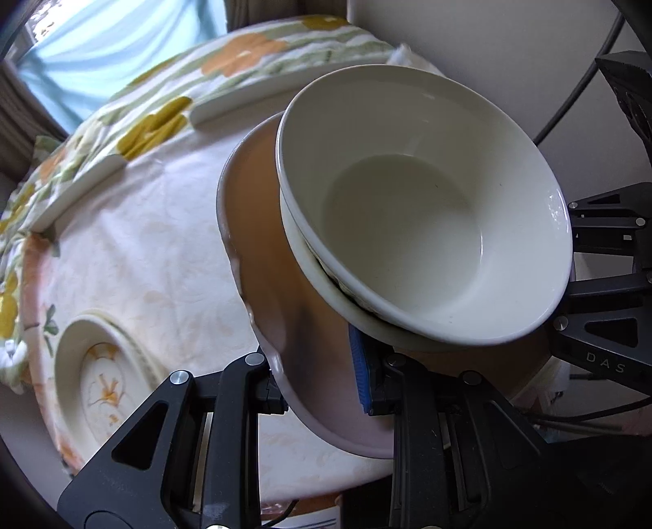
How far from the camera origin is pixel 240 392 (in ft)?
0.199

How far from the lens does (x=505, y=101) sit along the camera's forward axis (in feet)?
1.492

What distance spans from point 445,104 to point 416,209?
55 millimetres

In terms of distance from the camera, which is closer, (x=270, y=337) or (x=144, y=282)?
(x=270, y=337)

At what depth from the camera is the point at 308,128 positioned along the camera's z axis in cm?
8.6

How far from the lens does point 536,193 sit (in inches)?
3.01

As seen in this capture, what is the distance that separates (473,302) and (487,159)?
69 mm

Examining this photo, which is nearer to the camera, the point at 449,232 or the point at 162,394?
the point at 162,394

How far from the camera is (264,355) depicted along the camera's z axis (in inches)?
3.05

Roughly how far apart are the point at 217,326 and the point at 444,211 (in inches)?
6.99

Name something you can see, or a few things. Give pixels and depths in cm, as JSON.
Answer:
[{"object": "cream tablecloth", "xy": [155, 252], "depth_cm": 20.3}, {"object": "pink wavy-rimmed plate", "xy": [261, 252], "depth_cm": 9.2}]

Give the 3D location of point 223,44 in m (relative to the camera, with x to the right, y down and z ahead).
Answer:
(-0.380, -0.754, 0.636)

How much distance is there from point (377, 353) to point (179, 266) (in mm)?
190

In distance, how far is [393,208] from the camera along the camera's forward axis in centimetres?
11.0

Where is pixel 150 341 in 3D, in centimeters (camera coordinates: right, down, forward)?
(-15.6, 8.2, 17.2)

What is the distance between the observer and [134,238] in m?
0.209

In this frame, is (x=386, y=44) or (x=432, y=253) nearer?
(x=432, y=253)

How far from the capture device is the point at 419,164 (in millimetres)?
117
